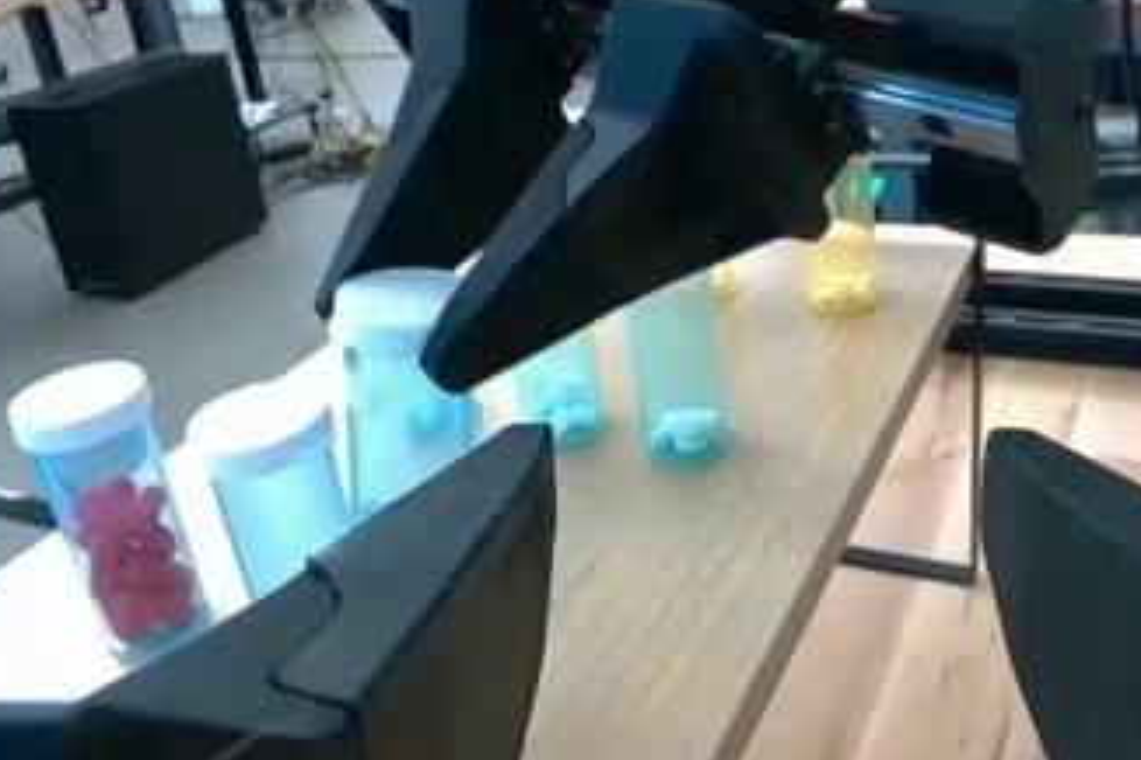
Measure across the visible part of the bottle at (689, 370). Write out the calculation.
Real size ≈ 2.3 cm
Endpoints: (634, 378), (721, 366)
Size in the image = sqrt((721 - 634)^2 + (378 - 366)^2) = 88 px
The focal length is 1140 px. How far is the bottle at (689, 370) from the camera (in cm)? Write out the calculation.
Depth = focal length * real size / size in the image = 1140 * 2.3 / 88 = 29.8 cm
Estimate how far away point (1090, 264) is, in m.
0.70
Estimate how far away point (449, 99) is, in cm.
23.8
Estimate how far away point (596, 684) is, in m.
0.22
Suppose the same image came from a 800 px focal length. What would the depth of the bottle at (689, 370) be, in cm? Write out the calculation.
Depth = focal length * real size / size in the image = 800 * 2.3 / 88 = 20.9 cm
